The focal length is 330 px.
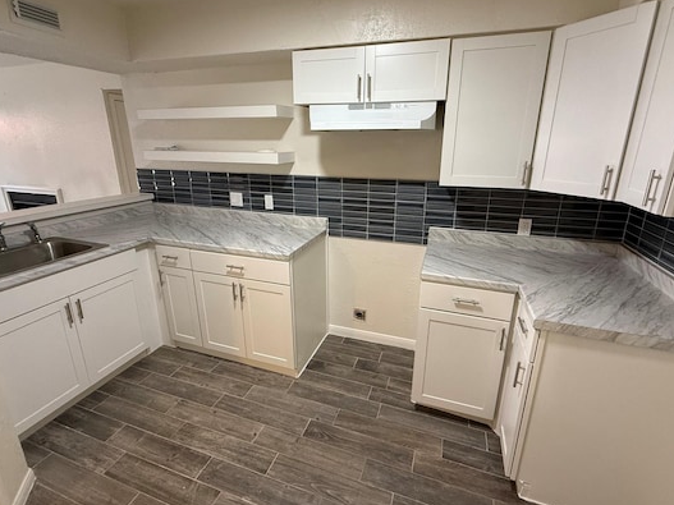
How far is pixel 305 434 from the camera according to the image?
1.88 m

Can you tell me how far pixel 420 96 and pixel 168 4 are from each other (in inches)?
70.5

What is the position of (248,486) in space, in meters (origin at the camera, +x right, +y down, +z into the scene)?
(-0.41, 1.08, 1.61)

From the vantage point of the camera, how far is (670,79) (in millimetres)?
1097

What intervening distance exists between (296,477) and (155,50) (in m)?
2.73

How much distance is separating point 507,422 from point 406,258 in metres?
1.12

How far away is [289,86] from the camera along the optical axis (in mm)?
2280

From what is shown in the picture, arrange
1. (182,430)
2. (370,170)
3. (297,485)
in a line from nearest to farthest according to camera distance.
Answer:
(297,485)
(182,430)
(370,170)

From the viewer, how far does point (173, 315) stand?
2.48 metres

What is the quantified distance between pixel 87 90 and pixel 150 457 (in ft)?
11.9

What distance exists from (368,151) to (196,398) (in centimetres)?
195

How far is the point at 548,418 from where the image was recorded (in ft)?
4.66

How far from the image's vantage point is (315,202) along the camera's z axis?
2.48 metres

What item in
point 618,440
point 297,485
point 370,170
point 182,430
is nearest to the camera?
point 618,440

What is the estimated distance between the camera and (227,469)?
1.68 m

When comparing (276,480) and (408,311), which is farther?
(408,311)

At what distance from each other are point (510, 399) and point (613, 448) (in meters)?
0.39

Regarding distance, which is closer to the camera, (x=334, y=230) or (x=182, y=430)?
(x=182, y=430)

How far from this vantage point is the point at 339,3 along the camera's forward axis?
175cm

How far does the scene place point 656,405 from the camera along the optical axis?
1.25m

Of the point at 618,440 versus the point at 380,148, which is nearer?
the point at 618,440

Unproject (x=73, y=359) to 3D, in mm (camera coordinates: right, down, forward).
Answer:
(-1513, 609, 1952)

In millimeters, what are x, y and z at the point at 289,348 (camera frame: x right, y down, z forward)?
(-310, 621, 2206)
